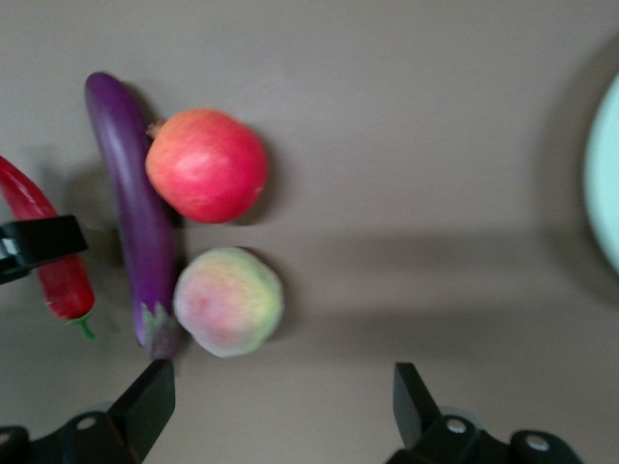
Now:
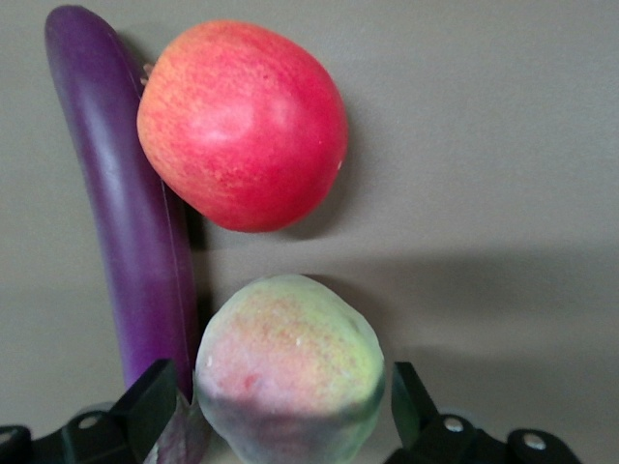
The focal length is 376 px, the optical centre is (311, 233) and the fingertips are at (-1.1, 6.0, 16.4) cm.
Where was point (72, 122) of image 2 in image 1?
[104, 151]
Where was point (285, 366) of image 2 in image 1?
[221, 295]
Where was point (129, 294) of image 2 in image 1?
[136, 254]
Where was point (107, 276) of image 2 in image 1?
[124, 243]
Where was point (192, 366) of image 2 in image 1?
[172, 296]
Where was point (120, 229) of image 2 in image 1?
[132, 217]
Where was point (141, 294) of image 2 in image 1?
[144, 254]
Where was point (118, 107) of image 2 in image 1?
[132, 145]
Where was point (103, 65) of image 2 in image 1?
[122, 118]
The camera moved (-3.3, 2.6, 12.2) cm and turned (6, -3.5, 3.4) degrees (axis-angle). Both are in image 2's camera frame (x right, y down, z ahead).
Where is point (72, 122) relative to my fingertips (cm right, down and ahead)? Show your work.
Same point in image 1: (104, 151)
Lens distortion: small
With the camera's turn undone = (104, 151) rotated by (-6, 3.5, -3.4) degrees = (133, 204)
Shift in y = 204 - 122 = 82 px
Pixels from centre = 204 - 233 = -29 px
Depth = (focal length · move down - pixels from centre · move ahead) / shift = (376 · 2.6 - (-29) · 12.2) / 82 = (977.6 - (-353.8)) / 82 = 1331.4 / 82 = 16.2 cm
Right of the camera ≈ -10.5 cm
Down from the camera ≈ -4.9 cm
Offset = (right, down, depth) - fingertips = (-10.5, -4.9, 16.2) - (-1.1, 6.0, 16.4) = (-9.4, -10.9, -0.2) cm
Is that point where the fingertips would close? no
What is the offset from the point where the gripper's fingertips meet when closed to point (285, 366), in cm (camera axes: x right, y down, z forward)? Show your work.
Same point in image 1: (221, 295)
Lens distortion: small
With the camera's turn undone = (221, 295) rotated by (-6, 3.5, -3.4) degrees = (248, 340)
Shift in x = 248 - 285 = -37 px
Pixels from centre = 248 - 311 = -63 px
Depth = (focal length · move right - pixels from centre · move ahead) / shift = (376 · (-3.3) - (-63) · 12.2) / (-37) = (-1240.8 - (-768.6)) / (-37) = -472.2 / (-37) = 12.8 cm
Right of the camera = (x - centre x) · depth / focal length = (285 - 311) · 12.8 / 376 = -0.9 cm
Down from the camera = (y - centre y) · depth / focal length = (366 - 233) · 12.8 / 376 = 4.5 cm
Offset = (right, down, depth) - fingertips = (-0.9, 4.5, 12.8) - (-1.1, 6.0, 16.4) = (0.2, -1.5, -3.6) cm
Is that point where the fingertips would close? no
